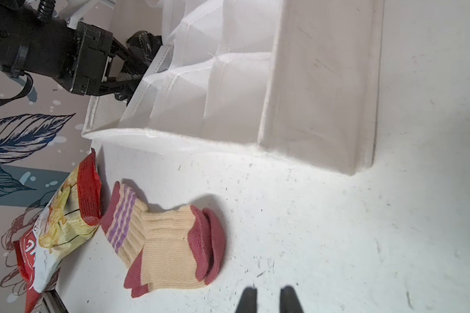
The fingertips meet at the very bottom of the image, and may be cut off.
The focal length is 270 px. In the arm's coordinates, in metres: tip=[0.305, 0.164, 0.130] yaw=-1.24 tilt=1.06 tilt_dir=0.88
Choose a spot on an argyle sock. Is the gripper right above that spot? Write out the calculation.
Argyle sock: pixel (169, 246)
Where the gripper would land: (387, 278)
Offset right in the picture ≈ -0.247 m
Offset up in the picture ≈ 0.023 m
Picture right, in the arm's axes = (cos(yaw), sin(yaw)) = (cos(-1.24), sin(-1.24)) = (0.325, -0.946)
Picture up, in the arm's axes = (-sin(yaw), cos(yaw)) = (0.946, 0.325)
Move = offset right × picture right + offset up × picture up = -0.247 × (0.325, -0.946) + 0.023 × (0.946, 0.325) = (-0.059, 0.241) m
Target = tip + move = (0.305, 0.164) + (-0.059, 0.241) = (0.246, 0.405) m
Distance to move = √((-0.059)² + 0.241²) = 0.248 m
Lined up (within 0.02 m)? 0.248 ≥ 0.02, so no
